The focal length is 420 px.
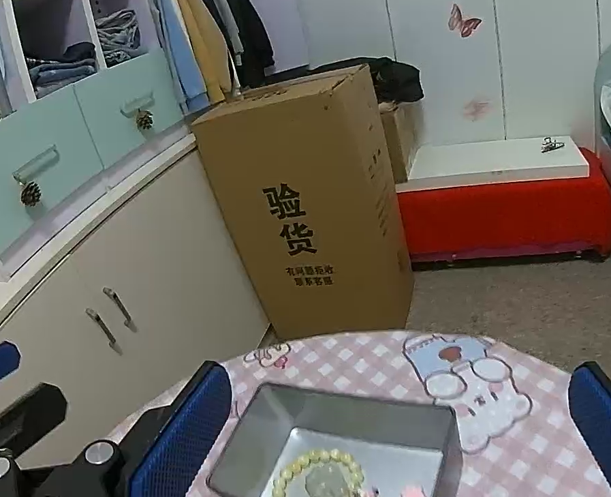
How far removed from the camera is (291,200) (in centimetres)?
112.3

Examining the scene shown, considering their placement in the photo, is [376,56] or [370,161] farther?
[376,56]

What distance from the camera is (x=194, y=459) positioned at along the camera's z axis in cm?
9.2

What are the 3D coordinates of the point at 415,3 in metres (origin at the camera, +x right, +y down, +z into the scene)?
(0.362, -0.904, 1.327)

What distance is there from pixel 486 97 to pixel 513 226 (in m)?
0.52

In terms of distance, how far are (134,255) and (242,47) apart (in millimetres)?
831

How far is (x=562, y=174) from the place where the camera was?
3.885 ft

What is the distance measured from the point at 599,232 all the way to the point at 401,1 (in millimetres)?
1113

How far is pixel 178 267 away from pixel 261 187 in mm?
306

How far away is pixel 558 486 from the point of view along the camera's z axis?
0.21 metres

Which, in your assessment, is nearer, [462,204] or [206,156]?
[206,156]

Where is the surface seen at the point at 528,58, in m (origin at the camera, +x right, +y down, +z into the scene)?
(0.789, -0.715, 1.280)

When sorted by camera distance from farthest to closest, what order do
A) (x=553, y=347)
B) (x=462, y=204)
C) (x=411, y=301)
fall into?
(x=411, y=301) > (x=462, y=204) > (x=553, y=347)

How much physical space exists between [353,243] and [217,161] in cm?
43.7

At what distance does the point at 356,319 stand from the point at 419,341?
94.4 centimetres

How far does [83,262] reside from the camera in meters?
0.81

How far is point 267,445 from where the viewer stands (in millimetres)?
296

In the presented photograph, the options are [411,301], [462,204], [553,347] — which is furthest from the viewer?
[411,301]

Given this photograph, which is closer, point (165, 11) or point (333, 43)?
point (165, 11)

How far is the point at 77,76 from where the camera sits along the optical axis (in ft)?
2.92

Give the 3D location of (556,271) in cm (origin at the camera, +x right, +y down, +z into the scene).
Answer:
(89.1, 8.5, 132.0)

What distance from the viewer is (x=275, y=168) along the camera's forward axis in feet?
3.54

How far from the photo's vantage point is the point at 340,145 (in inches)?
38.90
